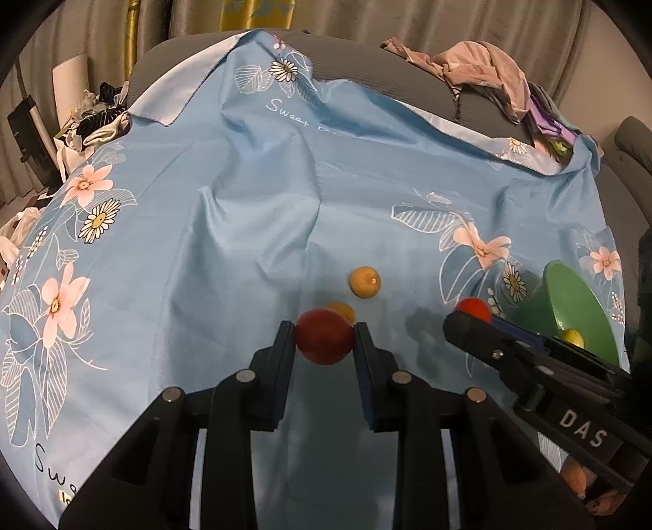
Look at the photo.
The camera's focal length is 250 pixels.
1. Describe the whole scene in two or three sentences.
A light blue cloth printed with flowers is spread out in front of a grey sofa, with some crumpled fabric lying on the sofa's back. One black gripper holds a round red item in the middle, while a second black arm reaches in from the right near a green bowl. A few other small red and yellow-orange round items are on or near the cloth.
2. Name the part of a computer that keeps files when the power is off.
The storage drive
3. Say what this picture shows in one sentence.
Black robot grippers reach over a blue floral cloth with small red and yellow-orange round items on it, one of them held between the nearer gripper's jaws.
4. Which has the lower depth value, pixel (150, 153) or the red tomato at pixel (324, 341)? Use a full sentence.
Out of pixel (150, 153) and the red tomato at pixel (324, 341), closest to the camera is the red tomato at pixel (324, 341).
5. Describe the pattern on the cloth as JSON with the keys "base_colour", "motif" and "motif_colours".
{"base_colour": "light blue", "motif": "flowers and outlined leaves", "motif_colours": ["pink", "white", "yellow"]}
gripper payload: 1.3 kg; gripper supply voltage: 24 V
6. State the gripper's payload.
1.3 kg
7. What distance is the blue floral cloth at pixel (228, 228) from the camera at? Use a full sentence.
Looking through the camera, the blue floral cloth at pixel (228, 228) is about 0.21 m away.
